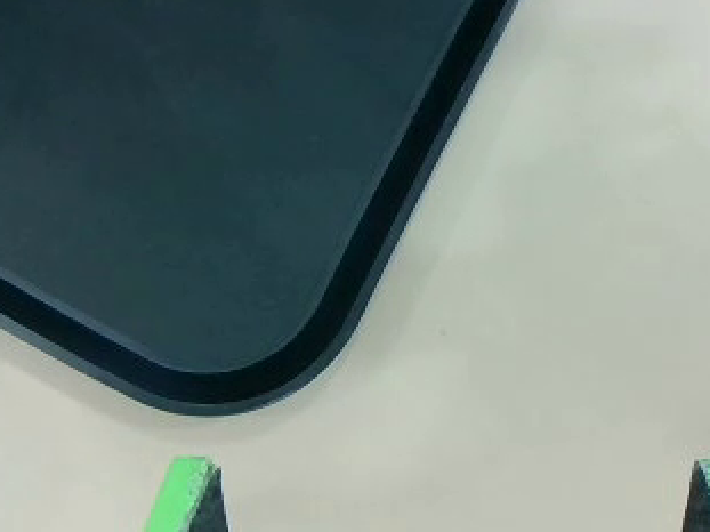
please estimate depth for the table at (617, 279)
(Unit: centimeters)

33.7 cm

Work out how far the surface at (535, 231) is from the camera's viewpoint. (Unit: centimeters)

33.0 cm

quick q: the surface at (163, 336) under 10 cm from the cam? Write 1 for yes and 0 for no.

0

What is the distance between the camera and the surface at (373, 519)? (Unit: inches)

12.4 in

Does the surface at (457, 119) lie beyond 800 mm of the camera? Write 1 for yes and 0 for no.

0

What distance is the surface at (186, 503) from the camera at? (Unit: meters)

0.123 m

